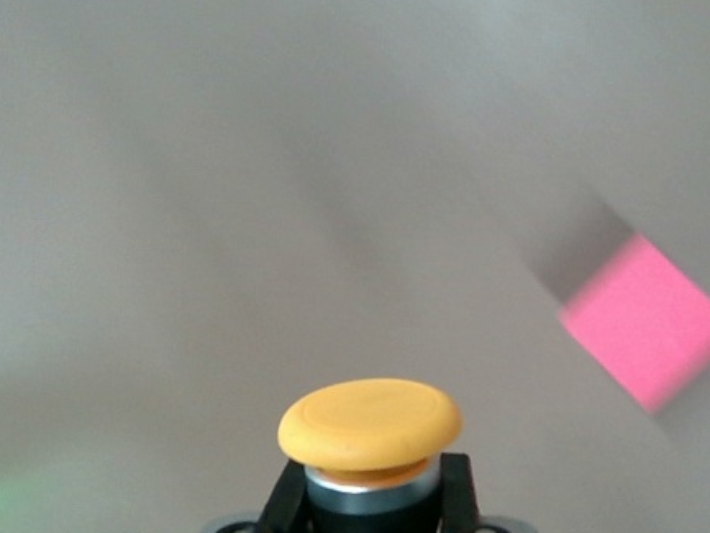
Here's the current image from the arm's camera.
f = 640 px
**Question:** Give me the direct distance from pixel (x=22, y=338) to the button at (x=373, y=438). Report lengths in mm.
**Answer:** 506 mm.

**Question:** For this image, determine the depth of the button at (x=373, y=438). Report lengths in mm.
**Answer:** 126 mm.

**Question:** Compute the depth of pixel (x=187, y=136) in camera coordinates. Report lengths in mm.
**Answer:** 474 mm.

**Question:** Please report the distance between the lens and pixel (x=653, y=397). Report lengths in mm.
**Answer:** 296 mm.

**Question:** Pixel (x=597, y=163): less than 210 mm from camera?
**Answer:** No.

